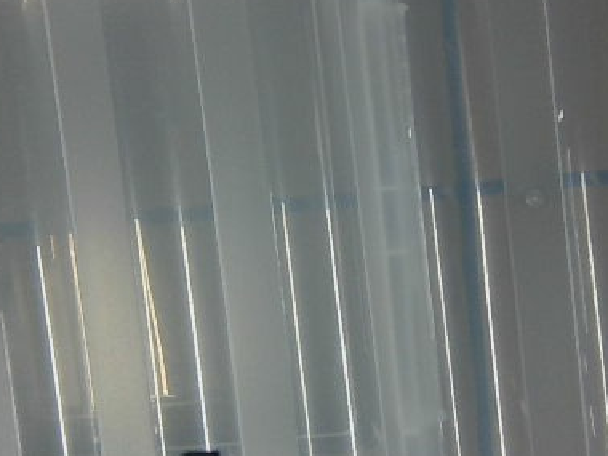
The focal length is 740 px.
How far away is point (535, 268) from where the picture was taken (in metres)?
0.385

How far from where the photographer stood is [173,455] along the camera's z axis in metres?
0.412

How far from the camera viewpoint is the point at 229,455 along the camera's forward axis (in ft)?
1.340

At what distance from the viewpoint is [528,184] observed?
1.262ft
